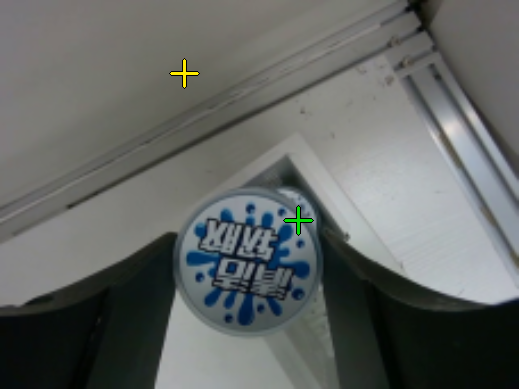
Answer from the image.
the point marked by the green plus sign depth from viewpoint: 5 inches
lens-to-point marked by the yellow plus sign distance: 13 inches
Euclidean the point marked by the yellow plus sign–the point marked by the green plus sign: 10 inches
